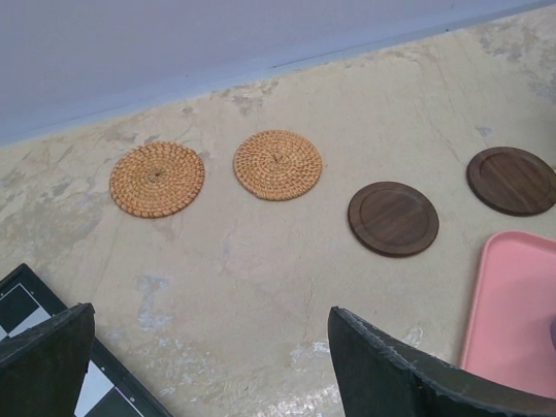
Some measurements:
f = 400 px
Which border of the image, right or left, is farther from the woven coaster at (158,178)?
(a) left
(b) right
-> b
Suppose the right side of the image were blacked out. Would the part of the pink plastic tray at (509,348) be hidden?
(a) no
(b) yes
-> b
